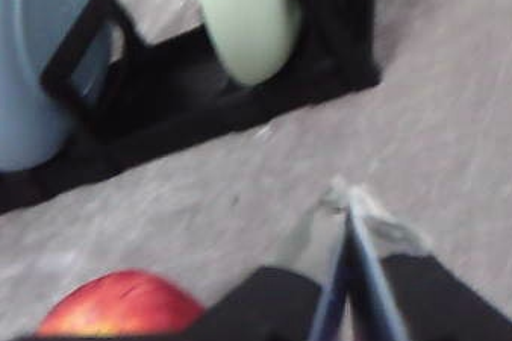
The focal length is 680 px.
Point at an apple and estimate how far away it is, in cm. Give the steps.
Pixel: (128, 300)
Endpoints: (55, 306), (194, 298)
Size in pixels = sqrt((194 - 55)**2 + (306 - 298)**2) = 139 px
Real size ~ 5.2 cm
Depth = focal length * real size / size in pixels = 680 * 5.2 / 139 = 25.4 cm
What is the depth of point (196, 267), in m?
0.328
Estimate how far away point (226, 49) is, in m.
0.320
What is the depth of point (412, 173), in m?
0.308
